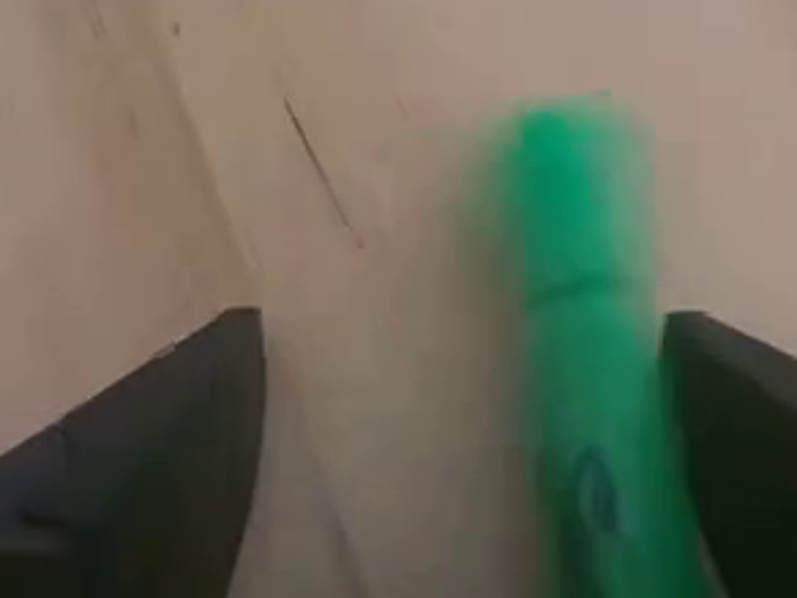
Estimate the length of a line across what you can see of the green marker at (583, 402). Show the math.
True size ≈ 1.5 cm
Opposite edges: (532, 411), (664, 389)
Apparent size = √((664 - 532)² + (411 - 389)²) = 134 px
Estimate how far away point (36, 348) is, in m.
0.105
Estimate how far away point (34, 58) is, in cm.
12.5
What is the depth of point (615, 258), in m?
0.107
